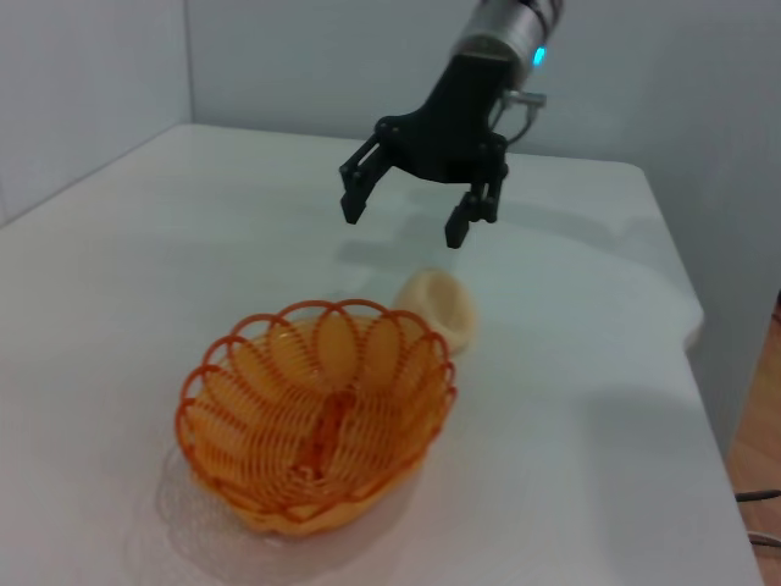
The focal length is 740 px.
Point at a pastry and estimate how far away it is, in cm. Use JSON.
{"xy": [441, 310], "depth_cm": 50.1}
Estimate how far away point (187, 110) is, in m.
0.955
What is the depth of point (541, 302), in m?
0.585
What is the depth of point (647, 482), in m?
0.404
